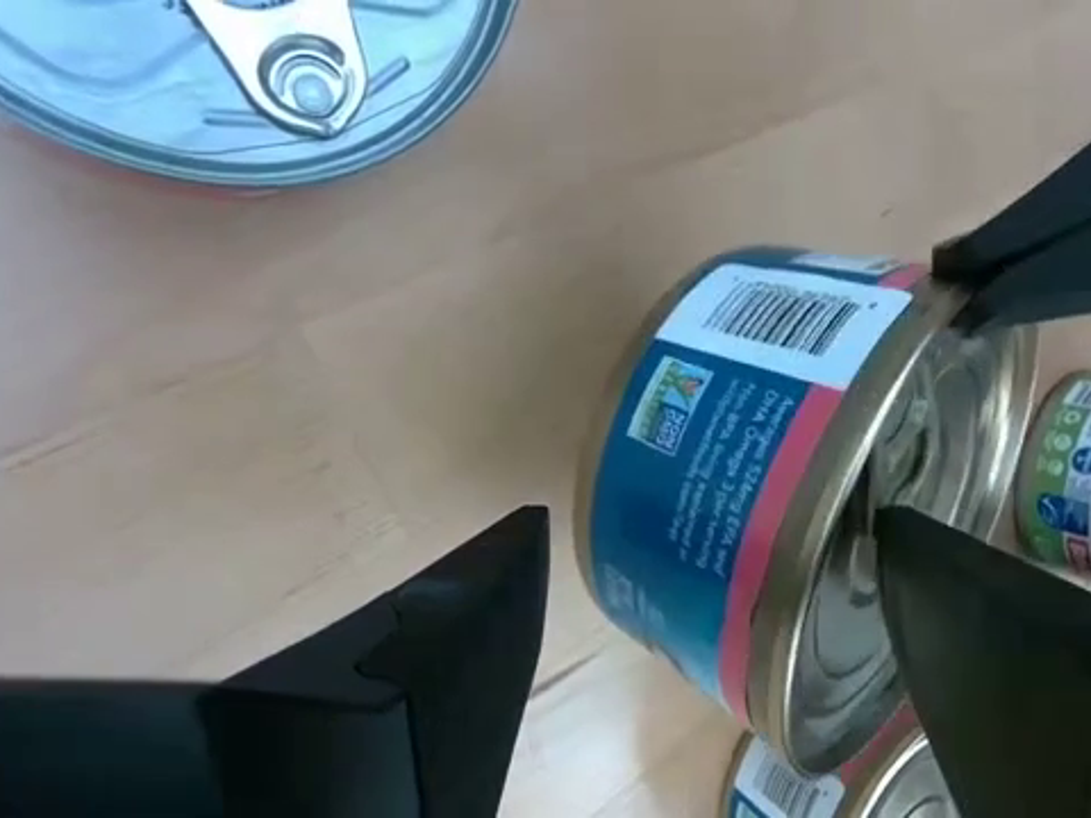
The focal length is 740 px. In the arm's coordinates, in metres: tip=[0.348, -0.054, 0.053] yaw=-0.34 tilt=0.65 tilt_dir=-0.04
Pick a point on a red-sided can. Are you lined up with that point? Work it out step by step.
Red-sided can: at (237, 82)
Where the gripper would land if lowered straight down: (697, 543)
Offset right in the picture ≈ -0.051 m
Offset up in the picture ≈ 0.065 m
Picture right, in the arm's axes = (cos(yaw), sin(yaw)) = (cos(-0.34), sin(-0.34)) = (0.943, -0.333)
Picture up, in the arm's axes = (-sin(yaw), cos(yaw)) = (0.333, 0.943)
Move = offset right × picture right + offset up × picture up = -0.051 × (0.943, -0.333) + 0.065 × (0.333, 0.943) = (-0.026, 0.078) m
Goal = tip + move = (0.348, -0.054) + (-0.026, 0.078) = (0.322, 0.024) m
Length of the move = √((-0.026)² + 0.078²) = 0.082 m
Lined up (within 0.02 m)? 0.082 ≥ 0.02, so no
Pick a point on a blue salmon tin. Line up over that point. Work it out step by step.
Blue salmon tin: at (780, 491)
Where the gripper would land if lowered straight down: (697, 543)
Offset right in the picture ≈ -0.001 m
Offset up in the picture ≈ 0.012 m
Picture right, in the arm's axes = (cos(yaw), sin(yaw)) = (cos(-0.34), sin(-0.34)) = (0.943, -0.333)
Picture up, in the arm's axes = (-sin(yaw), cos(yaw)) = (0.333, 0.943)
Move = offset right × picture right + offset up × picture up = -0.001 × (0.943, -0.333) + 0.012 × (0.333, 0.943) = (0.003, 0.012) m
Goal = tip + move = (0.348, -0.054) + (0.003, 0.012) = (0.351, -0.042) m
Length of the move = √(0.003² + 0.012²) = 0.012 m
Lined up before the move (within 0.02 m)? 0.012 < 0.02, so yes
